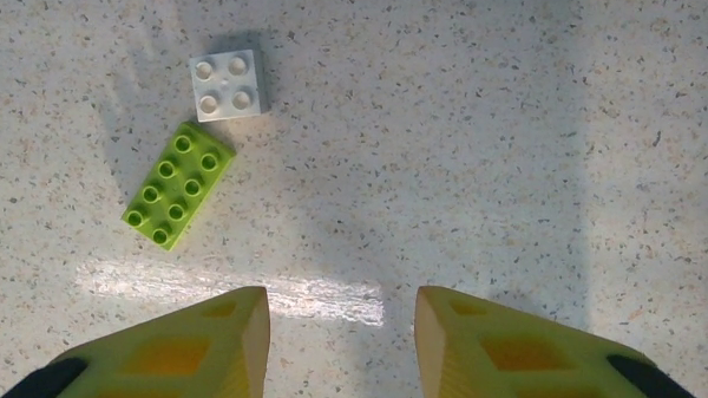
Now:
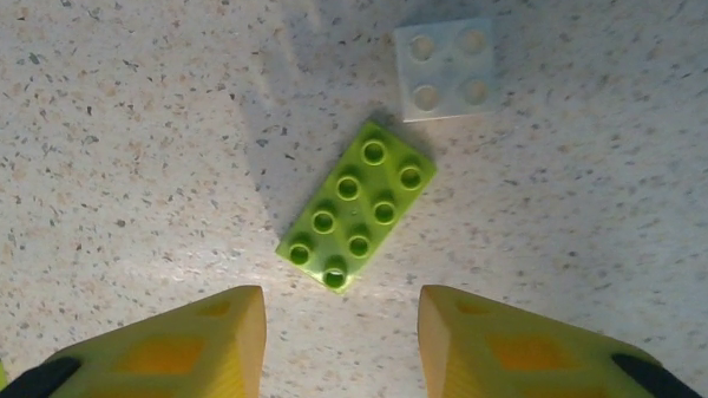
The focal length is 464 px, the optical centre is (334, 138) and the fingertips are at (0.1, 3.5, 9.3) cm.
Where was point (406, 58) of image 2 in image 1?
[195, 78]
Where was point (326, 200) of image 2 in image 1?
[153, 178]
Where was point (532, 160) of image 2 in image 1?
[305, 151]
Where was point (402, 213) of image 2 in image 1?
[210, 189]
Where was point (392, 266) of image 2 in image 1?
[211, 231]
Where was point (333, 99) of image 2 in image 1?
[163, 107]
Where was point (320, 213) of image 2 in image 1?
[148, 187]
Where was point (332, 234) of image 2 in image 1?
[158, 204]
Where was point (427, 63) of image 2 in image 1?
[208, 81]
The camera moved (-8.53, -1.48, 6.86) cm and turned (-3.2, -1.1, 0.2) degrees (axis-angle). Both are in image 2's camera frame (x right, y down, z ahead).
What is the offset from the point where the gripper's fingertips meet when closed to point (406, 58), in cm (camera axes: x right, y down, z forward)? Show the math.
Match in image 1: (195, 78)
Lens distortion: small
Corrected for the turn = (195, 78) rotated by (3.2, 1.1, -0.2) degrees = (203, 52)
Disparity in x = 203 − 406 = -203 px
Pixels from centre = 203 − 334 = -131 px
Depth = (focal length × move right − pixels from centre × move ahead) ÷ disparity = (464 × (-8.53) − (-131) × 6.86) ÷ (-203) = (-3957.92 − (-898.66)) ÷ (-203) = -3059.26 ÷ (-203) = 15.1 cm
Right of the camera = (x − centre x) × depth ÷ focal length = (406 − 334) × 15.1 ÷ 464 = 2.3 cm
Down from the camera = (y − centre y) × depth ÷ focal length = (58 − 138) × 15.1 ÷ 464 = -2.6 cm
From the fingertips = (right, down, depth) − fingertips = (2.3, -2.6, 15.1) − (0.1, 3.5, 9.3) = (2.2, -6.1, 5.8) cm
Would closing now pinch that exact spot? no
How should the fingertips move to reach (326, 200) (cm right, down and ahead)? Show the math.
Match in image 1: (153, 178)
Lens distortion: small
Corrected for the turn = (153, 178) rotated by (3.2, 1.1, -0.2) degrees = (164, 152)
Disparity in x = 164 − 326 = -162 px
Pixels from centre = 164 − 334 = -170 px
Depth = (focal length × move right − pixels from centre × move ahead) ÷ disparity = (464 × (-8.53) − (-170) × 6.86) ÷ (-162) = (-3957.92 − (-1166.2)) ÷ (-162) = -2791.72 ÷ (-162) = 17.2 cm
Right of the camera = (x − centre x) × depth ÷ focal length = (326 − 334) × 17.2 ÷ 464 = -0.3 cm
Down from the camera = (y − centre y) × depth ÷ focal length = (200 − 138) × 17.2 ÷ 464 = 2.3 cm
From the fingertips = (right, down, depth) − fingertips = (-0.3, 2.3, 17.2) − (0.1, 3.5, 9.3) = (-0.4, -1.2, 7.9) cm
Would closing now pinch that exact spot? no
